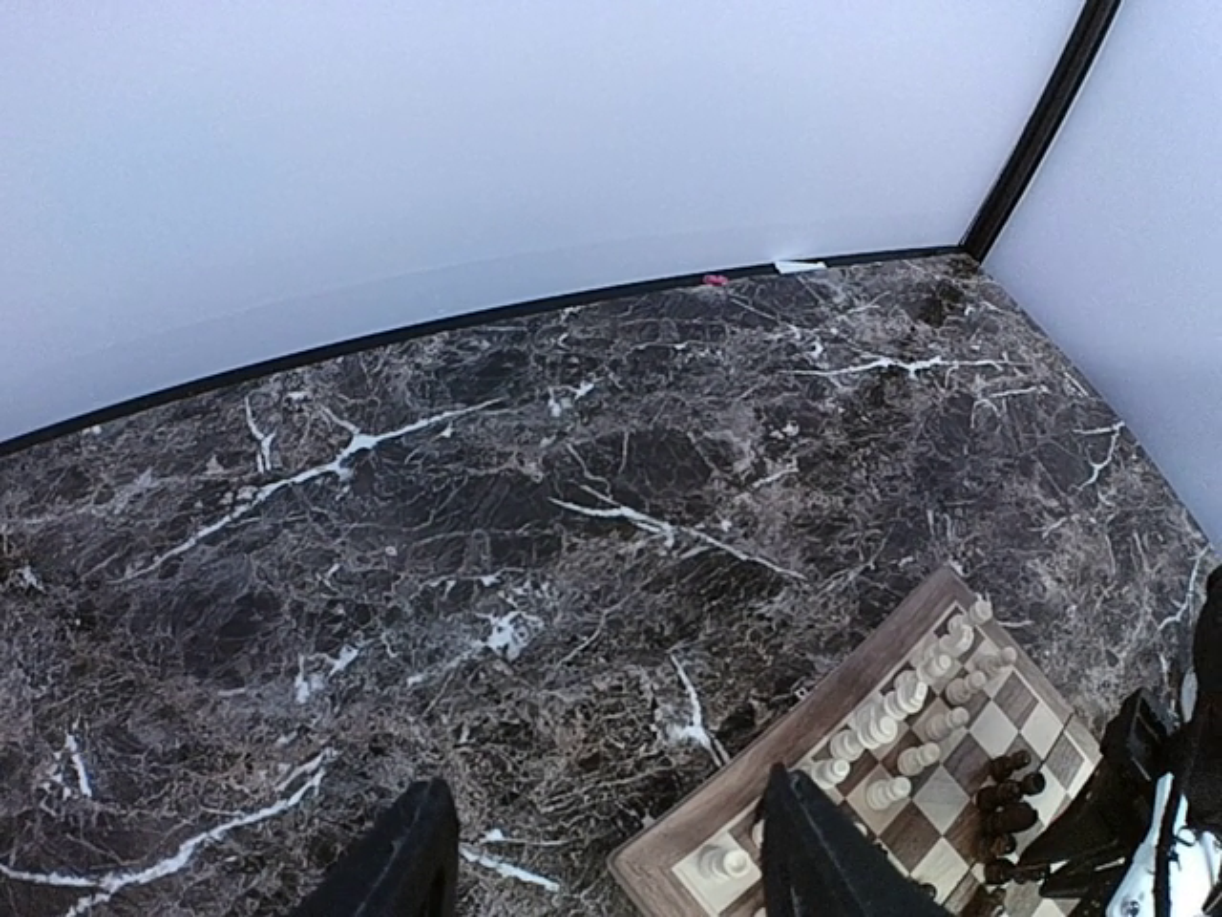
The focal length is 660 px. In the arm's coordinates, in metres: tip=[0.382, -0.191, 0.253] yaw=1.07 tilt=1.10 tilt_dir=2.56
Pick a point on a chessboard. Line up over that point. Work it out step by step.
Chessboard: at (927, 831)
Spot straight below the gripper: (527, 874)
Error right in the image ≈ 0.212 m
Error up in the image ≈ 0.007 m
Image right, in the arm's axes = (cos(yaw), sin(yaw)) = (cos(1.07), sin(1.07)) = (0.480, 0.877)
Image up, in the arm's axes = (-sin(yaw), cos(yaw)) = (-0.877, 0.480)
Move = error right × image right + error up × image up = 0.212 × (0.480, 0.877) + 0.007 × (-0.877, 0.480) = (0.096, 0.189) m
Goal = tip + move = (0.382, -0.191) + (0.096, 0.189) = (0.478, -0.002) m
Distance to move = √(0.096² + 0.189²) = 0.212 m
Already lined up (within 0.02 m)? 0.212 ≥ 0.02, so no
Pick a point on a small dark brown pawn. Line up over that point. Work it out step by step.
Small dark brown pawn: at (1012, 763)
Spot straight below the gripper: (527, 874)
Error right in the image ≈ 0.269 m
Error up in the image ≈ 0.035 m
Image right, in the arm's axes = (cos(yaw), sin(yaw)) = (cos(1.07), sin(1.07)) = (0.480, 0.877)
Image up, in the arm's axes = (-sin(yaw), cos(yaw)) = (-0.877, 0.480)
Move = error right × image right + error up × image up = 0.269 × (0.480, 0.877) + 0.035 × (-0.877, 0.480) = (0.098, 0.253) m
Goal = tip + move = (0.382, -0.191) + (0.098, 0.253) = (0.480, 0.062) m
Distance to move = √(0.098² + 0.253²) = 0.271 m
Already lined up (within 0.02 m)? 0.271 ≥ 0.02, so no
